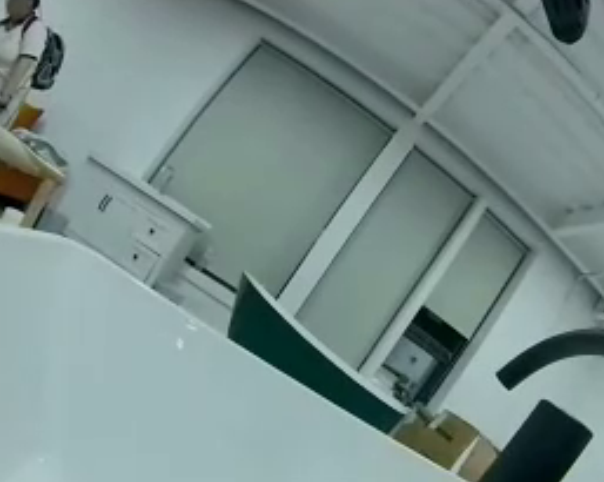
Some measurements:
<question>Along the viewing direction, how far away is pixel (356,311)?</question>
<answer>11 feet</answer>
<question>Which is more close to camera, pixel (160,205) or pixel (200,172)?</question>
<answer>Pixel (160,205)</answer>
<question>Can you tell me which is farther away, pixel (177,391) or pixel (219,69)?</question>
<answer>Pixel (219,69)</answer>
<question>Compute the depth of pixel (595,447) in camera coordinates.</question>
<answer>8 feet</answer>
